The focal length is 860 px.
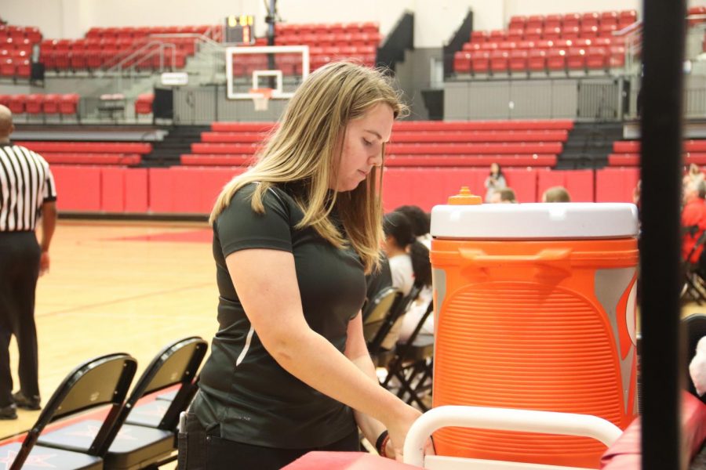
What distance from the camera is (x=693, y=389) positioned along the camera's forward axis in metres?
1.80

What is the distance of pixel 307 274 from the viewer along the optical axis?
1.68 m

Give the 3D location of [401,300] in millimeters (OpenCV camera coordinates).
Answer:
(256, 348, 4586)

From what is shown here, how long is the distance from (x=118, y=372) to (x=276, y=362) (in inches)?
57.0

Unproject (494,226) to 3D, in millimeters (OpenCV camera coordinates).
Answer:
(274, -16, 1670)

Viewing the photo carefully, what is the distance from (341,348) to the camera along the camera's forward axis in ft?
5.98

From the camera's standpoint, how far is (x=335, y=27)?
22281mm

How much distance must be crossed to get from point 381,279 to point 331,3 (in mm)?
19483

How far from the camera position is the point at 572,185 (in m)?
15.8

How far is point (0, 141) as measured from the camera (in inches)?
198

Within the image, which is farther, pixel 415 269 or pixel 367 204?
pixel 415 269

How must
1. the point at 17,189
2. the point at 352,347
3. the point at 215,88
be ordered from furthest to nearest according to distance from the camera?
the point at 215,88 → the point at 17,189 → the point at 352,347

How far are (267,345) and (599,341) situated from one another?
2.10ft

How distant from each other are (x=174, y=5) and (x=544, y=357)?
24.1 meters

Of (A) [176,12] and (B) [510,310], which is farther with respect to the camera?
(A) [176,12]

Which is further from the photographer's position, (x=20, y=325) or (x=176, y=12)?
(x=176, y=12)

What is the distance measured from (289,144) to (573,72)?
18.8 meters

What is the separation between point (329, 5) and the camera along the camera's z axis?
23062 mm

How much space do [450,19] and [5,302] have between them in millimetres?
17970

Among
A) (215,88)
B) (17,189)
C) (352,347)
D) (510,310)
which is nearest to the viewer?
(510,310)

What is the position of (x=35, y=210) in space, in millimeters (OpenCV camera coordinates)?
(-1845, -144, 5020)

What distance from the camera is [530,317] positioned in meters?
1.65

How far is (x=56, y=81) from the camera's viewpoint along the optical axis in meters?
23.5
